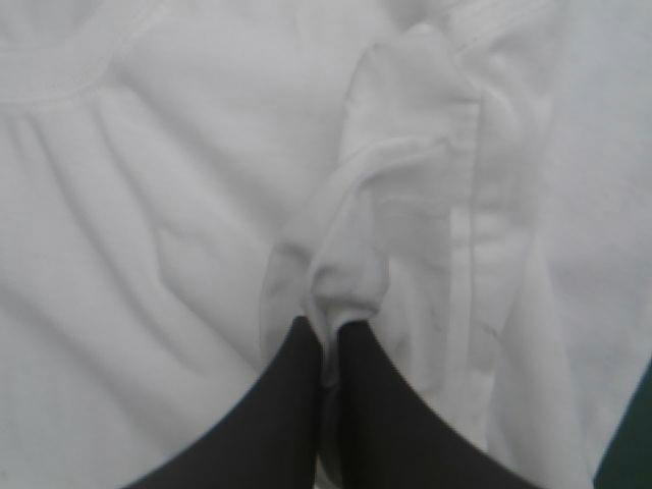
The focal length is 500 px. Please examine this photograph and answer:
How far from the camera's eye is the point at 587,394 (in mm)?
149

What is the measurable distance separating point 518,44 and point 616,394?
0.343 ft

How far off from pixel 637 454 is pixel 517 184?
8.6 centimetres

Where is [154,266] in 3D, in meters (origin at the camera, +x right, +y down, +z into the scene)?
(-0.065, 0.017, 0.194)

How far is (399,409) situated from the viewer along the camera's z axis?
0.080 metres

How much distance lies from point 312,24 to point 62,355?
0.553 feet

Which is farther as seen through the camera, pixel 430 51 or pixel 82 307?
pixel 82 307

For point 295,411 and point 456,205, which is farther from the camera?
point 456,205

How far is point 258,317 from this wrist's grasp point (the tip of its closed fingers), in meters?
0.062

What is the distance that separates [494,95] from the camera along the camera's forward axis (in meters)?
0.146

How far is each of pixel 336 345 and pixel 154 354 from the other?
11.7 cm

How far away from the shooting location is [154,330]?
0.197 m

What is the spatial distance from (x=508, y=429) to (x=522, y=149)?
0.085m

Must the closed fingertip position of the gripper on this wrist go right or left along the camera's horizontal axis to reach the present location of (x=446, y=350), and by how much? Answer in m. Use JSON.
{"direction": "right", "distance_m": 0.036}

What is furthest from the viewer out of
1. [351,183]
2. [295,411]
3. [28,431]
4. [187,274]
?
[28,431]

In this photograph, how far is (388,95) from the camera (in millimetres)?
153

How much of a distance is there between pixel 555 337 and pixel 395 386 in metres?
0.083

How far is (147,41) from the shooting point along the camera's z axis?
0.183 metres

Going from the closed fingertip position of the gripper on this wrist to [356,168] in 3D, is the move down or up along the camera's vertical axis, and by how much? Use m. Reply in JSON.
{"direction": "up", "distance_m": 0.047}

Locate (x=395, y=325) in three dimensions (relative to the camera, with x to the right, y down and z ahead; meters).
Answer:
(0.020, 0.030, 0.144)

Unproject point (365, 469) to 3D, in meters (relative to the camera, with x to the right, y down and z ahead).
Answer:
(0.005, 0.033, 0.067)

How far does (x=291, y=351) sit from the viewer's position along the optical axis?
99mm

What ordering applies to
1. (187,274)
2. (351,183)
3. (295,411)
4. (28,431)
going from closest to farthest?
(295,411)
(351,183)
(187,274)
(28,431)

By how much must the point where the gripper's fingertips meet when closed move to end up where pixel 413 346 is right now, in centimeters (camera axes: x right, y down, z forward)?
(2.4, 0.5, 2.5)

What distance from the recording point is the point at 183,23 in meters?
0.177

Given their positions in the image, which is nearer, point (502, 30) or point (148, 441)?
point (502, 30)

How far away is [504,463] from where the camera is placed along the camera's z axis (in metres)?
0.156
